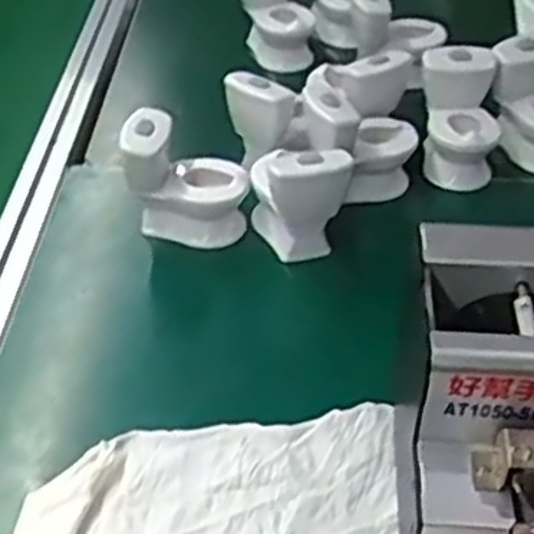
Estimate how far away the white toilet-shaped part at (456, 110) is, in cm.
84.2
